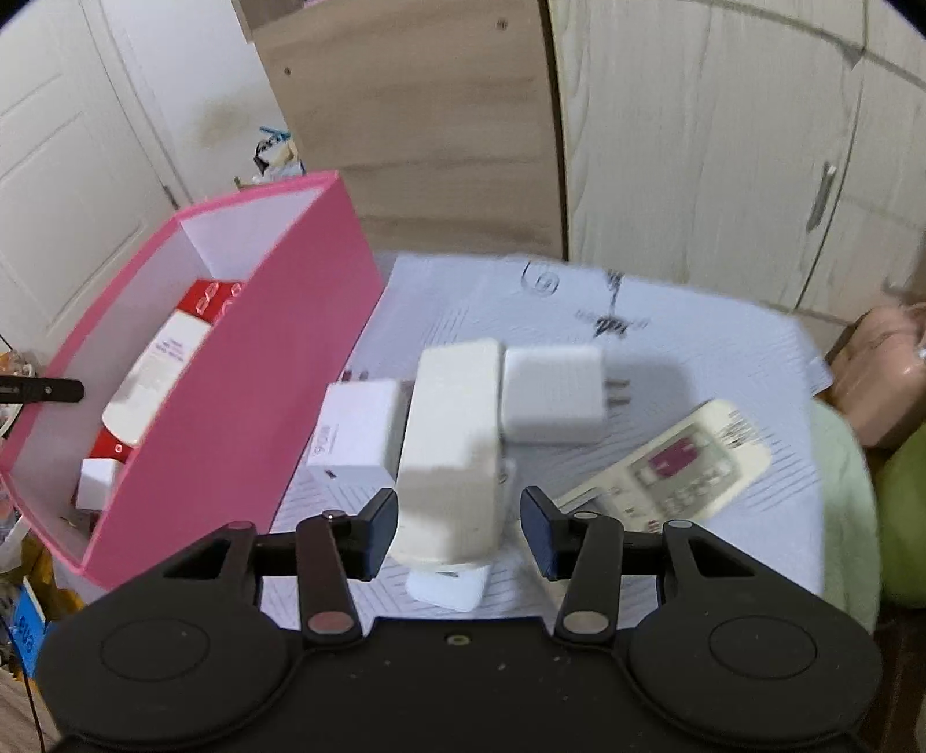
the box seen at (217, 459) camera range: 19.3 centimetres.
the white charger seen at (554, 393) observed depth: 21.9 centimetres.
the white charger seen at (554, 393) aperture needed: 5.5 centimetres.
